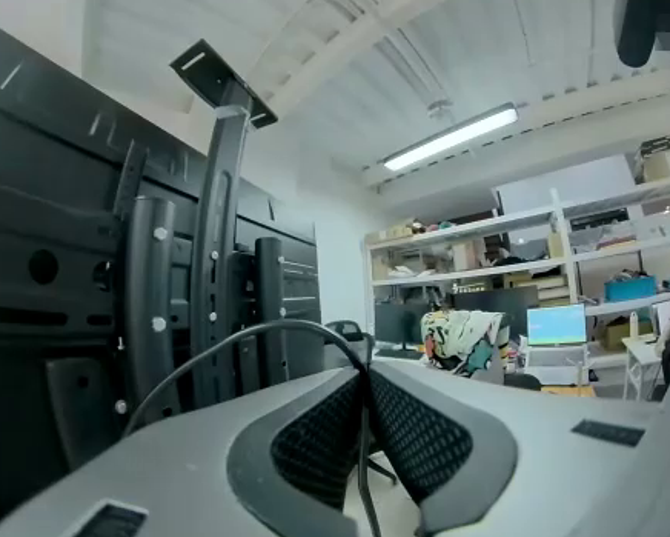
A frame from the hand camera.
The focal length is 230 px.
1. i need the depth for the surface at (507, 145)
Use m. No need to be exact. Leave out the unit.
2.1
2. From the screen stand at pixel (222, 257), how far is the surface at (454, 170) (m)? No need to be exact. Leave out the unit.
3.2
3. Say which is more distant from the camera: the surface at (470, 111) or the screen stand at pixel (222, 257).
surface at (470, 111)
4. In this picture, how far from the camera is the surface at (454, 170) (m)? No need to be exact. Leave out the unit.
2.7
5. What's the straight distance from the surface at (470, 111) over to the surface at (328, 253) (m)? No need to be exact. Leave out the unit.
2.1
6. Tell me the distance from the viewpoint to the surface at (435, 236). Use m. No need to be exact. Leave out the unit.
2.3
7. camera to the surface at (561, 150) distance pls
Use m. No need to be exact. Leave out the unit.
1.7
